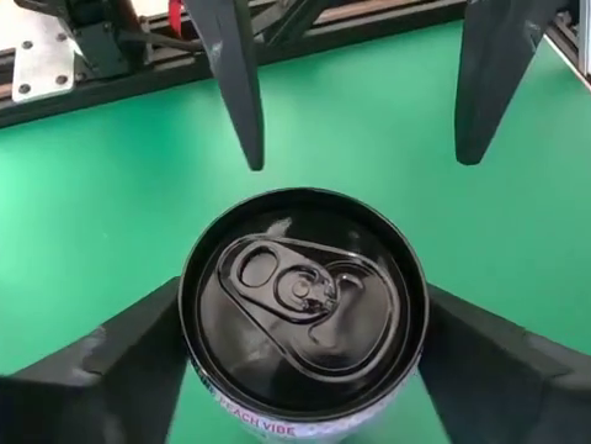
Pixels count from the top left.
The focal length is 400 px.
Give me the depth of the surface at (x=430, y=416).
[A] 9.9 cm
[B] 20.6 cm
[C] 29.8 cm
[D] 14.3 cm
[B]
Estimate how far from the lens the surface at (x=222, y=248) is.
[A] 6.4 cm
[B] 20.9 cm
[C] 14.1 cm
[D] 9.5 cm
[D]
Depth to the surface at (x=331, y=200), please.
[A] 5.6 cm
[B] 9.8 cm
[B]
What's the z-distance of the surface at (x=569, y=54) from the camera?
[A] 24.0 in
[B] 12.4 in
[B]
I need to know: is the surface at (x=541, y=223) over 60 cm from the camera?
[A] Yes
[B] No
[B]
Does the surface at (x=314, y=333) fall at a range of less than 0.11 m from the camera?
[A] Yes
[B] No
[A]
